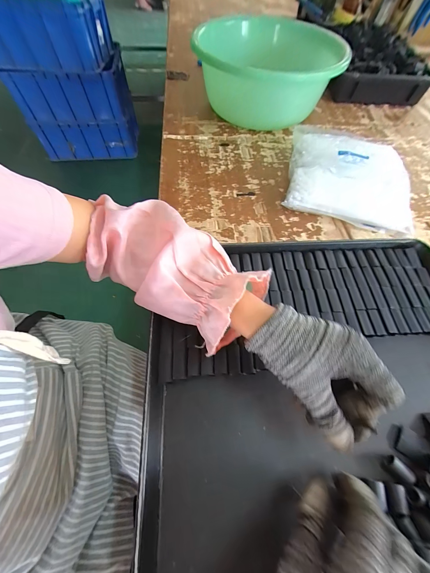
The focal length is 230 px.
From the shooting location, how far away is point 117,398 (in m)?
0.34

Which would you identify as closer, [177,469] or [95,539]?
[177,469]

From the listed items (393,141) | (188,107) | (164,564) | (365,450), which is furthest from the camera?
(188,107)

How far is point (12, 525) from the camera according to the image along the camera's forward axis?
232 mm

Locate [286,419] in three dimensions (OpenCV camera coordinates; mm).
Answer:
(74, 138, 241)

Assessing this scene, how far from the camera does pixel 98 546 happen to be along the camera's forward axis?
29.9 centimetres

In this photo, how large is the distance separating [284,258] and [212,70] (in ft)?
1.29

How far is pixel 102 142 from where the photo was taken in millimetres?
1658

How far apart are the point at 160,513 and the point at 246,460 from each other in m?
0.09

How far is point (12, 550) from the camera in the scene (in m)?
0.23

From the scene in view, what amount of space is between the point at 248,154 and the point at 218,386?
449 mm

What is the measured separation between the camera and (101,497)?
11.92 inches

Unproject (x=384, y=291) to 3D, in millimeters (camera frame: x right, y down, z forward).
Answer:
(224, 6, 308)

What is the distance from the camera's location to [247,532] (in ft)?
0.66

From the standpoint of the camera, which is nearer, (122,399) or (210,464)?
(210,464)

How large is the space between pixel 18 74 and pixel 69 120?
0.28m

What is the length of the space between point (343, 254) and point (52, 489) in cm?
46.8

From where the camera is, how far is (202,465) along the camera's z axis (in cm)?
22.6

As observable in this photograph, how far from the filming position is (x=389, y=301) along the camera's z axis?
301mm

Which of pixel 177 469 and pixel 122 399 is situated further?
pixel 122 399

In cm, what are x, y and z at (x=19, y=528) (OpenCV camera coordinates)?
(-19.9, 24.6, 23.7)

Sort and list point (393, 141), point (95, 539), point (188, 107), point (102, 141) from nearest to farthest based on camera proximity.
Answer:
point (95, 539) < point (393, 141) < point (188, 107) < point (102, 141)

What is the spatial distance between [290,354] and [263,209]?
11.57 inches
